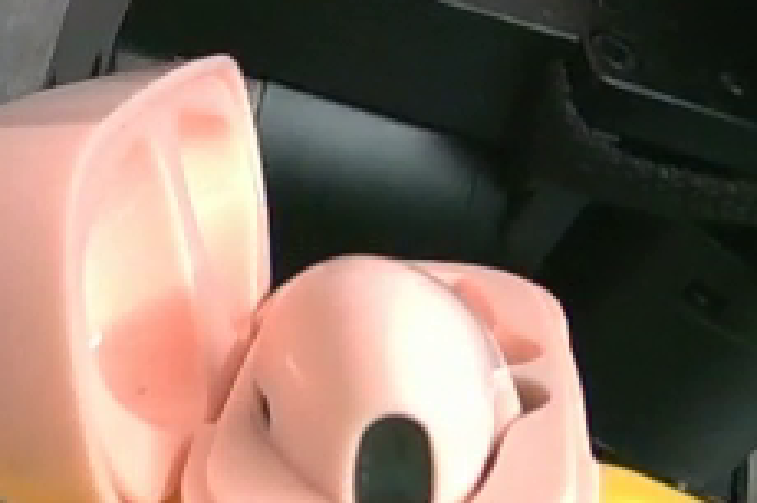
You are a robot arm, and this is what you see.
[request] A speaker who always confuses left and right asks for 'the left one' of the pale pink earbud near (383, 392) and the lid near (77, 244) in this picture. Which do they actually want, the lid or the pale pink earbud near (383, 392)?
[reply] The pale pink earbud
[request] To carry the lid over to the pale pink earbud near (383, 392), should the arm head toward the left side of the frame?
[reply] No
